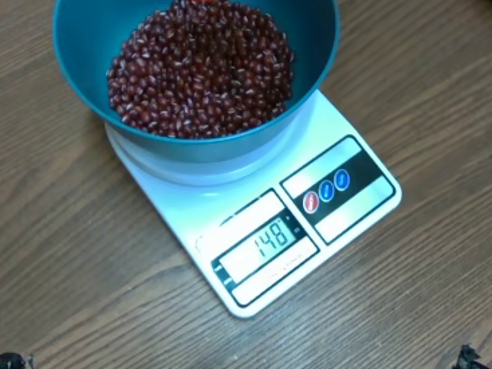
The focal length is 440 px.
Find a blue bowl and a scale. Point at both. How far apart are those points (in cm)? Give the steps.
Blue bowl: at (102, 8), depth ≈ 28.6 cm
Scale: at (263, 211), depth ≈ 30.3 cm
Gap in the image plane ≈ 17.1 cm
Depth gap = 30.3 − 28.6 = 1.7 cm
Total distance = √(gap in the image plane² + depth gap²) = √(17.1² + 1.7²) = 17.2 cm
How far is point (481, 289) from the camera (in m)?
0.31
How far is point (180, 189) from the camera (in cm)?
30.5
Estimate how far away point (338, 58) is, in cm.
36.8
